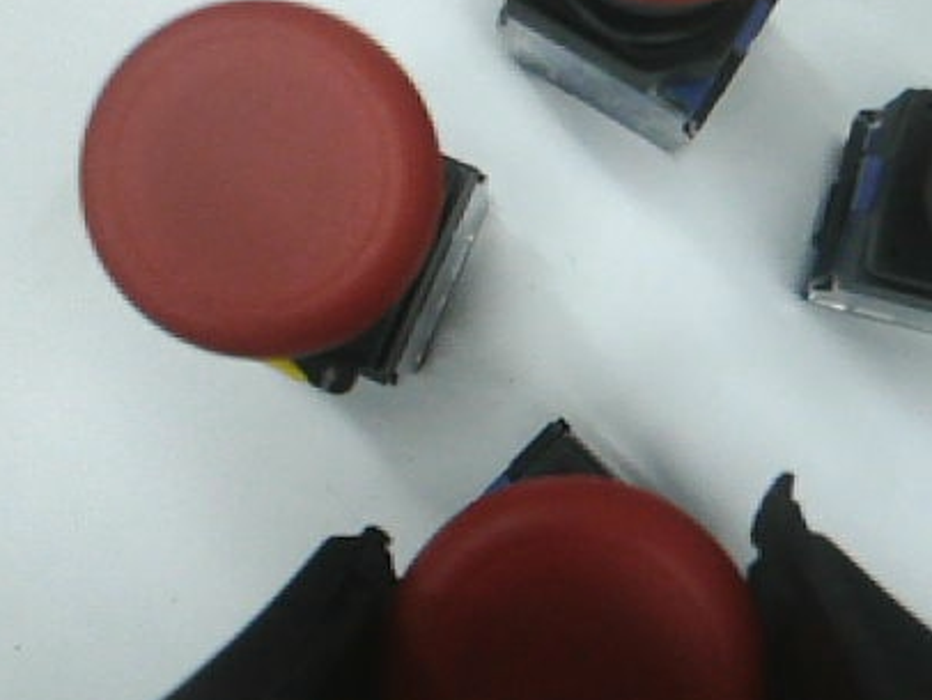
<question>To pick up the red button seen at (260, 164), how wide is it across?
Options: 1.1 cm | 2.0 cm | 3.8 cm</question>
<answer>3.8 cm</answer>
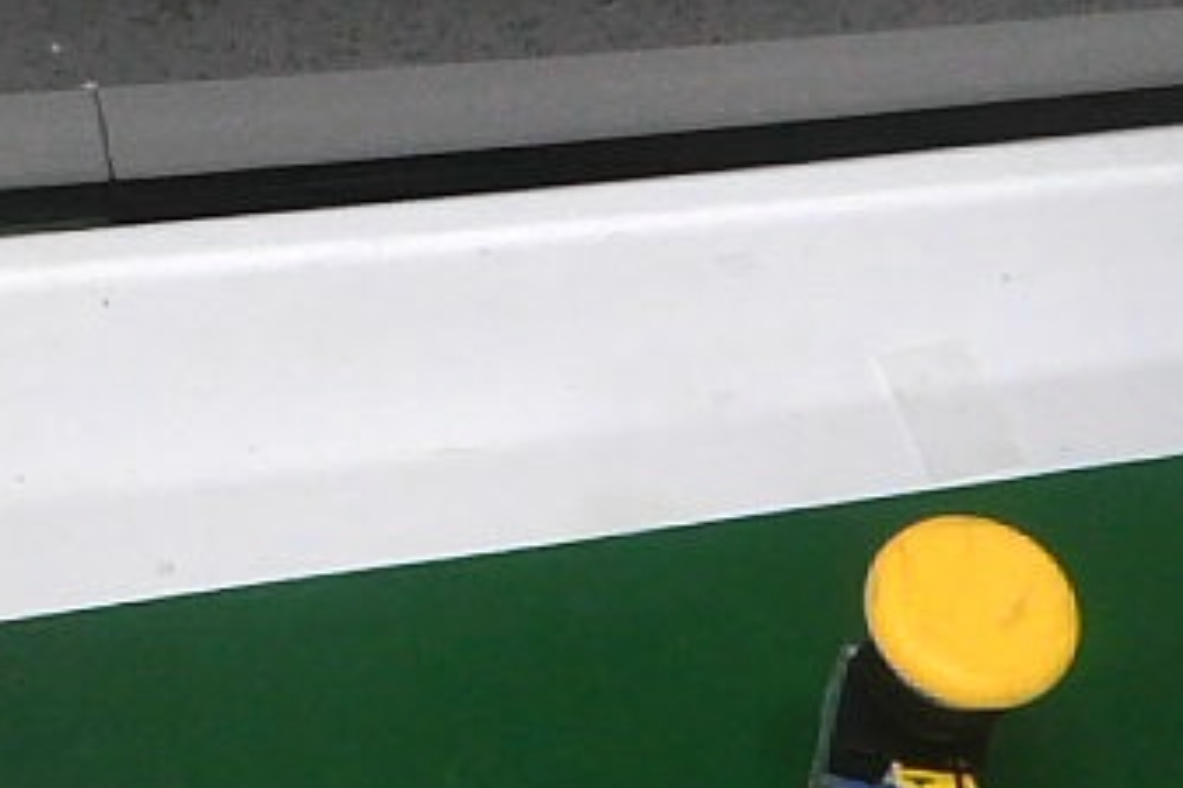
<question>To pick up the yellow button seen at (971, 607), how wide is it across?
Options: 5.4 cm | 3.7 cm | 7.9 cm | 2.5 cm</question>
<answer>3.7 cm</answer>
